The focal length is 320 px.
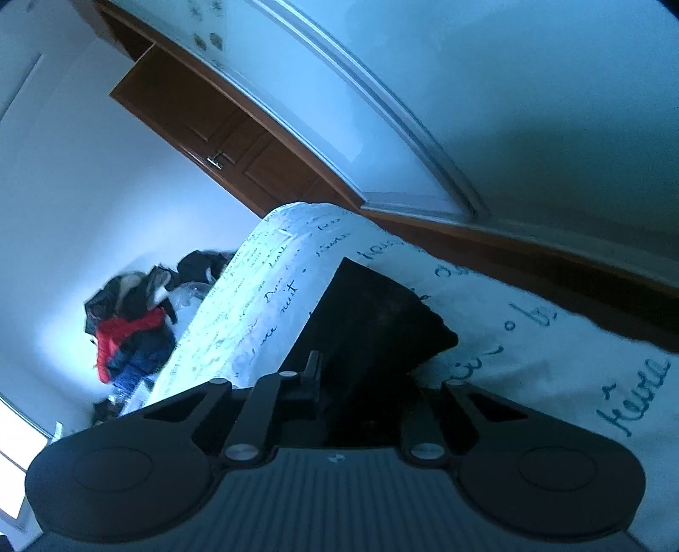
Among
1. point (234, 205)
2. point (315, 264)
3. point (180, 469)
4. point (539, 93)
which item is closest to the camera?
point (180, 469)

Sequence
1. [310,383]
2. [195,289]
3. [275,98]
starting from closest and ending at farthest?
[310,383], [275,98], [195,289]

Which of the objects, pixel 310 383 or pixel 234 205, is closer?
pixel 310 383

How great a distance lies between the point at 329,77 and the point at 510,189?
535 millimetres

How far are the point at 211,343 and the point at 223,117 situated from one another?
2335 mm

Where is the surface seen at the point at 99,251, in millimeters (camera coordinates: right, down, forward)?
(-1988, -274, 2068)

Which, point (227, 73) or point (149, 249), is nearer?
point (227, 73)

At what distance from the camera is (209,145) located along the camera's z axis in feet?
7.125

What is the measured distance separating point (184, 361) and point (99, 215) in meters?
2.336

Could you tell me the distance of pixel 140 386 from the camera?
3.407 feet

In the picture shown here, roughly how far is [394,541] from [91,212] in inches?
113.64

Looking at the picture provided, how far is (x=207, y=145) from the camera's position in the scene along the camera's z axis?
216.5 cm

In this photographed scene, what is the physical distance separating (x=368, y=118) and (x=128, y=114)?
231.3 centimetres

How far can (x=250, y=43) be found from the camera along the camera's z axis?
0.739 m

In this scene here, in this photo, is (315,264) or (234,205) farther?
(234,205)

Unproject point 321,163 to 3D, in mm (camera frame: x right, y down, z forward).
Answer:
(-85, -575, 1433)

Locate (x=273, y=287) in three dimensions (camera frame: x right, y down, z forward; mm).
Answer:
(-68, 3, 323)

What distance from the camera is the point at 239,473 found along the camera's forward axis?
0.158 ft

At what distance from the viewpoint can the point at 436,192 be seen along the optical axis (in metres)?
0.923

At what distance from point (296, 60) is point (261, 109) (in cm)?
62.3

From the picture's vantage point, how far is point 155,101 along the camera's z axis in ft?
6.277

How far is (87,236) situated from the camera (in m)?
1.999

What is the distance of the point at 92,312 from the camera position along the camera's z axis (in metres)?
1.752
